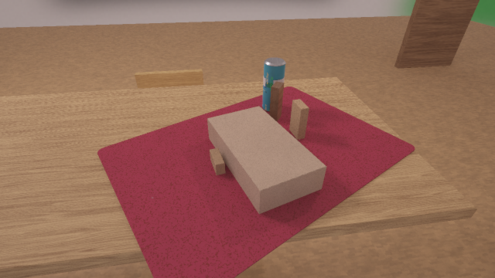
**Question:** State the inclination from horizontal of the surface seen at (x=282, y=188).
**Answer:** ~90 deg.

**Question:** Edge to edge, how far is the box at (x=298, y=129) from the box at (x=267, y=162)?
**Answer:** ~0.050 metres.

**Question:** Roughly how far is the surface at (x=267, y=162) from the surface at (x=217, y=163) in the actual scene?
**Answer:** ~0.101 metres.

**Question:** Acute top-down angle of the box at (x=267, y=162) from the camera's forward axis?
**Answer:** ~27 deg.

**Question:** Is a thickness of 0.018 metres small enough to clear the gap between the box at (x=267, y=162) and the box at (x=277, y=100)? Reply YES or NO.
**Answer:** YES.

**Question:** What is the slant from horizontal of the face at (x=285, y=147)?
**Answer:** ~0 deg.

